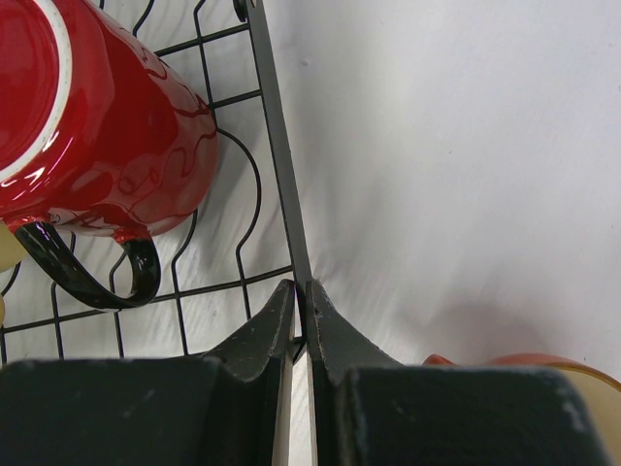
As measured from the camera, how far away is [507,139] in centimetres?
19.1

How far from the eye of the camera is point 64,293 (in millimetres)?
227

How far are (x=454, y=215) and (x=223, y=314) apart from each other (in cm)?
13.4

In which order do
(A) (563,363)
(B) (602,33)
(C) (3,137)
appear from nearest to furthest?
1. (C) (3,137)
2. (A) (563,363)
3. (B) (602,33)

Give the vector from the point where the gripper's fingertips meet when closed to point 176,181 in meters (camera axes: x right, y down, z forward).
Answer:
(-0.054, -0.044, 0.014)

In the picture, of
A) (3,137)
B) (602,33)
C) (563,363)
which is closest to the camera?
(3,137)

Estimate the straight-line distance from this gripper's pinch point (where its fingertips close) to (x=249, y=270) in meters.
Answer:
0.07

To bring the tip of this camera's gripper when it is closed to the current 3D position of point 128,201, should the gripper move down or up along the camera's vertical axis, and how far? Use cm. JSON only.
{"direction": "up", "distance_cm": 3.3}

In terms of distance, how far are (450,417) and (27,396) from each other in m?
0.04

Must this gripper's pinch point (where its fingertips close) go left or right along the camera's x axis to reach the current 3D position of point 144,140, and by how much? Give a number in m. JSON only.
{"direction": "left", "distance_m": 0.056}

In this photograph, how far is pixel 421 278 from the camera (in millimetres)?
195

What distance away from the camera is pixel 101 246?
0.731ft

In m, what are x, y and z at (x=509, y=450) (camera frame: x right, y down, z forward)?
(0.016, 0.017, 0.030)

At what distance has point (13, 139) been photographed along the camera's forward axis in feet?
0.35

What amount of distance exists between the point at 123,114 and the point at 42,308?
0.17 m

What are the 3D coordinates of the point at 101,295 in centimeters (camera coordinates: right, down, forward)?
(-7.8, 2.2, 14.1)

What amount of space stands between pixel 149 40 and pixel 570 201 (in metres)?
0.25

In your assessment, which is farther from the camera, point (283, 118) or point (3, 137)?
point (283, 118)

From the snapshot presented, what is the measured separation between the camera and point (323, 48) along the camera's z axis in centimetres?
20.8

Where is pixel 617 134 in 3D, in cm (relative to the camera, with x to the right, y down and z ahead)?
(14.9, -4.9, 18.3)

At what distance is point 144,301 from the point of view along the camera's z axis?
16.2cm

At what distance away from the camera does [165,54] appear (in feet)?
0.73

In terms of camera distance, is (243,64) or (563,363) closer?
(563,363)

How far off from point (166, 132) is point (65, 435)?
13.5cm

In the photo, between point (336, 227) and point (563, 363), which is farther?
point (336, 227)

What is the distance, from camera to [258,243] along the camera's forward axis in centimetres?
21.0

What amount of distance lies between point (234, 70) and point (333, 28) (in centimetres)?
6.0
